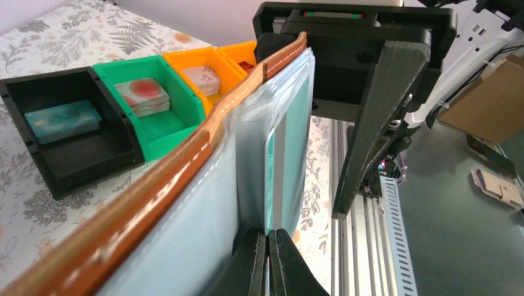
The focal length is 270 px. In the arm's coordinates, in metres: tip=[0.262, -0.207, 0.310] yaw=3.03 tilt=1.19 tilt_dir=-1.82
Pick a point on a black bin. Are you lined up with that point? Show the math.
Black bin: pixel (86, 157)
Going straight down, the gripper lands: below the image
Gap right in the image ≈ -0.201 m
Gap up in the image ≈ 0.226 m
Image right, in the arm's axes = (cos(yaw), sin(yaw)) = (cos(3.03), sin(3.03)) = (-0.994, 0.111)
Image up, in the arm's axes = (-sin(yaw), cos(yaw)) = (-0.111, -0.994)
Move = gap right * image right + gap up * image up = -0.201 * (-0.994, 0.111) + 0.226 * (-0.111, -0.994) = (0.175, -0.247) m
Target = tip + move = (0.262, -0.207) + (0.175, -0.247) = (0.437, -0.454) m
Length of the move = sqrt(0.175^2 + (-0.247)^2) = 0.303 m
Lined up (within 0.02 m)? 0.303 >= 0.02, so no
